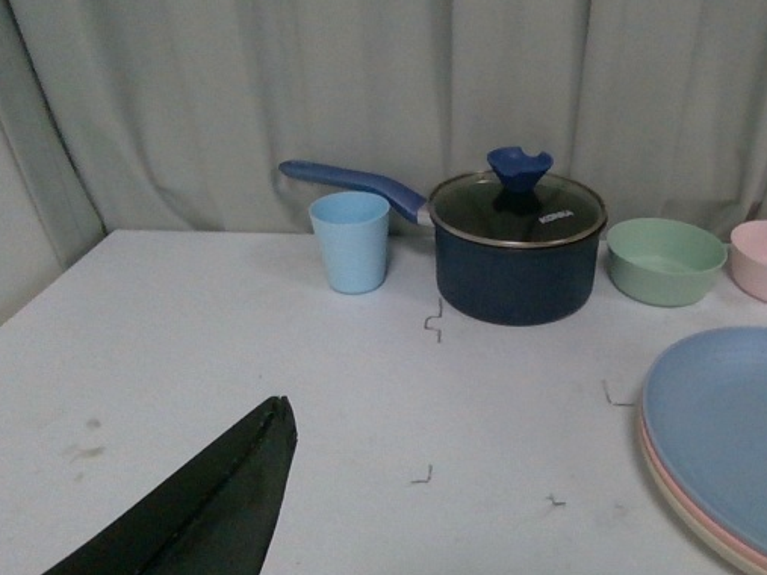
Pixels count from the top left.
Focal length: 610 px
**How far away is the blue plate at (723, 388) from the hand's fingertips?
1) 42.5 cm 2) 20.4 cm**
1) 42.5 cm

